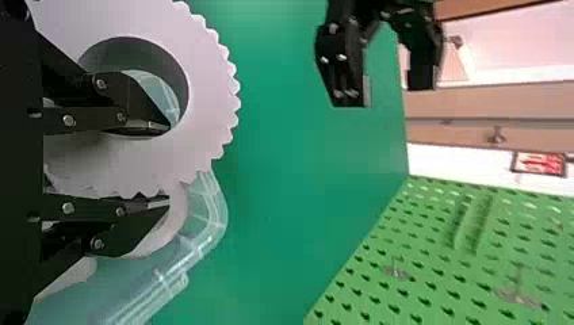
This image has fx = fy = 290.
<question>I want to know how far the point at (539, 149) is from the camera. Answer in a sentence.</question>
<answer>The point at (539, 149) appears at a camera distance of 123.2 cm.</answer>
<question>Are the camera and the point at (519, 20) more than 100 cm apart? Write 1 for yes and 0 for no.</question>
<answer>1</answer>
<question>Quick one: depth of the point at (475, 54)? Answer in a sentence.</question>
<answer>The point at (475, 54) is at a depth of 205.8 cm.</answer>
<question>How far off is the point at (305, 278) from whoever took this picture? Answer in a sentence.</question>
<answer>From the viewpoint of this photo, the point at (305, 278) is 69.6 cm away.</answer>
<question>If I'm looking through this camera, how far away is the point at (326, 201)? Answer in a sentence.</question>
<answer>The z-distance from the camera to the point at (326, 201) is 72.7 cm.</answer>
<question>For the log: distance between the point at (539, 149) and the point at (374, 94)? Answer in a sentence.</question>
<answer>distance from the point at (539, 149) to the point at (374, 94) is roughly 92.7 cm</answer>
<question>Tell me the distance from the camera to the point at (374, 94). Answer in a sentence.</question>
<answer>The camera sees the point at (374, 94) at a depth of 83.2 cm.</answer>
